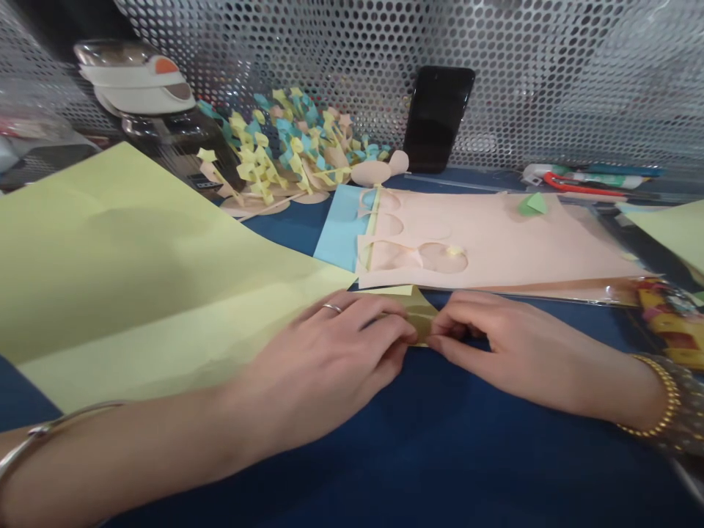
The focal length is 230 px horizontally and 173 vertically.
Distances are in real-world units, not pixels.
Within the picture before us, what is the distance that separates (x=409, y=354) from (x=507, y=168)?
1.461 ft

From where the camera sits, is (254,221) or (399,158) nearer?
(254,221)

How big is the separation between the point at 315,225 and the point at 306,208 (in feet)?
0.16

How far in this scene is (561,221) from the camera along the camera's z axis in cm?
28.5

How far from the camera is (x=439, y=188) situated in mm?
345

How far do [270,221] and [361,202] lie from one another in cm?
12.4

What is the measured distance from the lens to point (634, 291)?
0.21 meters

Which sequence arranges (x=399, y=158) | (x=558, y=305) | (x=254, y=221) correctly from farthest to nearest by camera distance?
(x=399, y=158)
(x=254, y=221)
(x=558, y=305)

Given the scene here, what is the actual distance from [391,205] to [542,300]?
8.93 inches

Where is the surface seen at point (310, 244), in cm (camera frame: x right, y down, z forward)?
(-4.6, -2.9, 27.1)

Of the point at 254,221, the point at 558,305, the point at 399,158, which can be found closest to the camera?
the point at 558,305

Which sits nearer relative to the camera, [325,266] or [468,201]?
[325,266]

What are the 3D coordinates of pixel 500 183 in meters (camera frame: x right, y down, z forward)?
(0.245, -0.177, 0.357)

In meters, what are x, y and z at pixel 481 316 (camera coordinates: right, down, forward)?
(0.086, 0.046, 0.145)

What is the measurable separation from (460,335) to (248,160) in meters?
0.31

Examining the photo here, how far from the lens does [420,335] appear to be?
0.18m

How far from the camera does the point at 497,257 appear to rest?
24.5 centimetres

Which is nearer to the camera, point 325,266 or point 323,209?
point 325,266

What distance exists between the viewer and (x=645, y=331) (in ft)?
0.60

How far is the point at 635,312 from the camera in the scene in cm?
19.6

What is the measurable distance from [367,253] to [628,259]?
0.30 meters

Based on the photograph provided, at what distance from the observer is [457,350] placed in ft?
0.51

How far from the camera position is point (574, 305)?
202mm
